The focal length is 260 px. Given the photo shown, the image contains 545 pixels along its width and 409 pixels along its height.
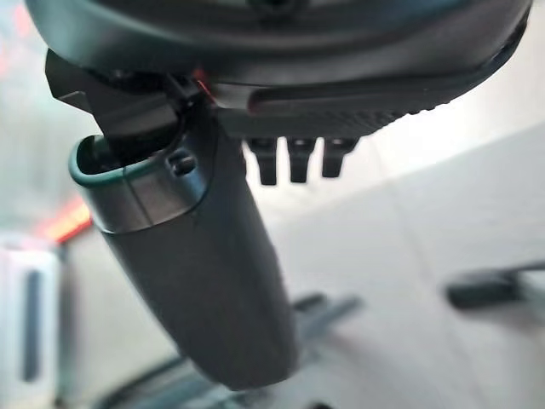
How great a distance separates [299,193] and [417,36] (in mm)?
619

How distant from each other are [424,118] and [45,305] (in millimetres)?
1448

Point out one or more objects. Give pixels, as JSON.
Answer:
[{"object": "blurred dark bar", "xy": [486, 290]}]

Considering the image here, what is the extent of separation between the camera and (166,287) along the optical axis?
2.54 inches

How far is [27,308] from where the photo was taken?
0.974m

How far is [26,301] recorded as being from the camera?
983mm

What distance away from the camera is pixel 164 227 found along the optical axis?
2.26 inches

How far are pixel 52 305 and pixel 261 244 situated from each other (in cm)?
137.6

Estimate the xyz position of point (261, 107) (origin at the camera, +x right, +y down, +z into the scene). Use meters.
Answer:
(-0.002, -0.025, 0.059)

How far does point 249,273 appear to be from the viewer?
0.067 metres

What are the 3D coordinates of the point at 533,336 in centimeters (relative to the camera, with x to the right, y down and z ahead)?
(43.4, 20.4, 41.1)

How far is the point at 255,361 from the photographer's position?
7.8cm

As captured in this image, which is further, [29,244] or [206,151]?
[29,244]

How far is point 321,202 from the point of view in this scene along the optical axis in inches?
24.78

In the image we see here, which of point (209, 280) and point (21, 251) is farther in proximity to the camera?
point (21, 251)

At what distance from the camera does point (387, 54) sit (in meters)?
0.050

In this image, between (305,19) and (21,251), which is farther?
(21,251)

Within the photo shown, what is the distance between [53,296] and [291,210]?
3.603 feet
